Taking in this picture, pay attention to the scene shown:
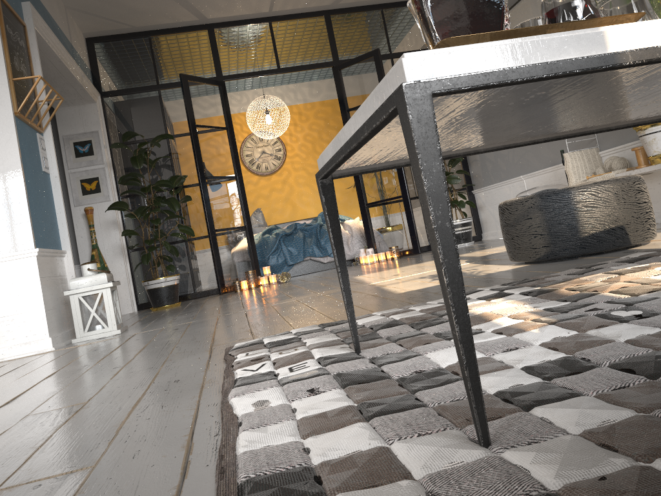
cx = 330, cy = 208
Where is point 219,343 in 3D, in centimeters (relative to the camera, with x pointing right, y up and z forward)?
(-43, -52, 221)

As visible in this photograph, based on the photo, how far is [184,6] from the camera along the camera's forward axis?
5.91 meters

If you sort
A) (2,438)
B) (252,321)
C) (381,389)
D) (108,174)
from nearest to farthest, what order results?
(381,389), (2,438), (252,321), (108,174)

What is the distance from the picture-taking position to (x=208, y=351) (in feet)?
6.62

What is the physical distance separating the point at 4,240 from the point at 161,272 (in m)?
2.88

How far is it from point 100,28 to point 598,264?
5.62m

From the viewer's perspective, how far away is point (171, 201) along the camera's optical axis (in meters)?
5.75

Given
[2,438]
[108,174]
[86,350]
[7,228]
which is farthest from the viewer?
[108,174]

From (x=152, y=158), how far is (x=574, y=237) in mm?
4738

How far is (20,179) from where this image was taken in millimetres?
3319

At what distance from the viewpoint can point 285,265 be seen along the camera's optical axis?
675 centimetres

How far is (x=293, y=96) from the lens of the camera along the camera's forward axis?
9.27 meters

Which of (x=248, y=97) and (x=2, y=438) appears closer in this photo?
(x=2, y=438)

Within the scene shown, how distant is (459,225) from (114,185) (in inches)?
146

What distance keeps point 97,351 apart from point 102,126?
3868 mm

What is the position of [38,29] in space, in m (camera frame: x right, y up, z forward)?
(-2.14, 1.32, 4.19)

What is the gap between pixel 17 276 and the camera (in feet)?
10.8

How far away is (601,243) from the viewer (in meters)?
2.63

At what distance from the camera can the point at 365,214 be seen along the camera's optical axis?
652cm

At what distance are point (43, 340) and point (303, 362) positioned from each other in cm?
250

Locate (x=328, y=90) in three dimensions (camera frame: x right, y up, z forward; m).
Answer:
(-0.04, 1.94, 9.38)

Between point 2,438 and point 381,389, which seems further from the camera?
point 2,438

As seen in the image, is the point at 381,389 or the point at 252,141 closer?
the point at 381,389
